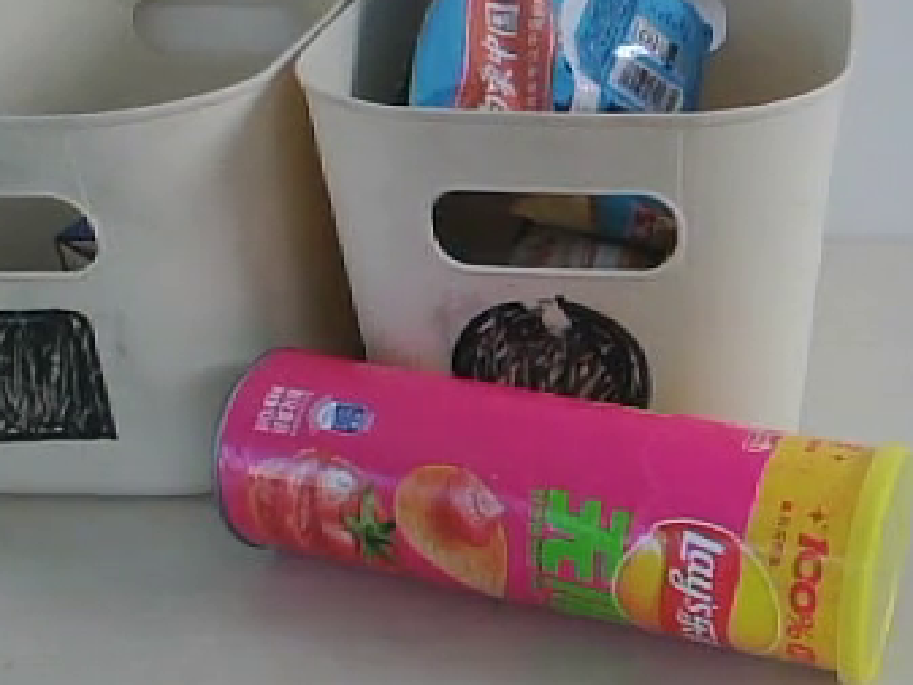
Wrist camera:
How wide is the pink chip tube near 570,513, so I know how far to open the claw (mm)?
approximately 61 millimetres
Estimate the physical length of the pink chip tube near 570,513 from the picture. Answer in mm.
approximately 212 millimetres
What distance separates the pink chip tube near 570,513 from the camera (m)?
approximately 0.383 metres
